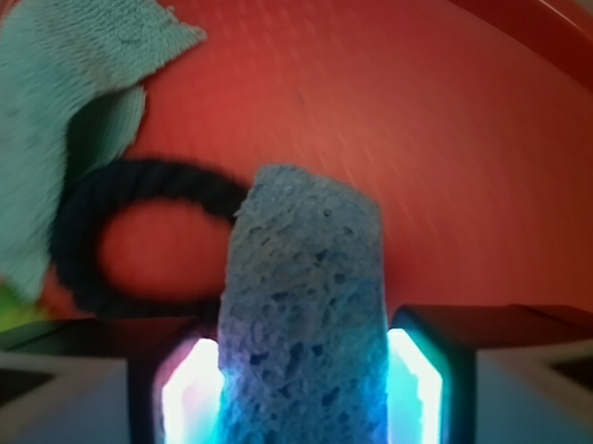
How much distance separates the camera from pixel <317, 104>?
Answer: roughly 119 mm
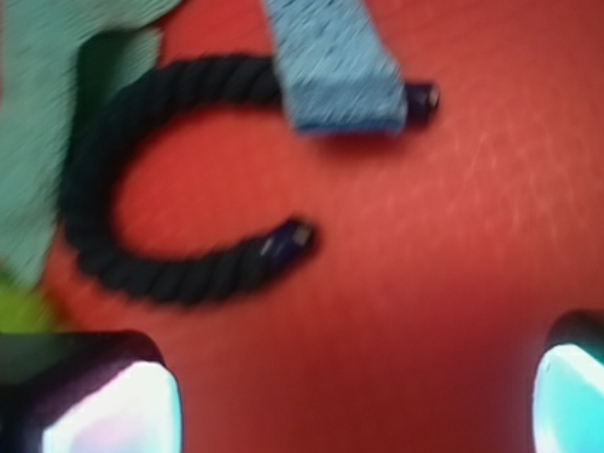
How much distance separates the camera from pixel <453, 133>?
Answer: roughly 137 mm
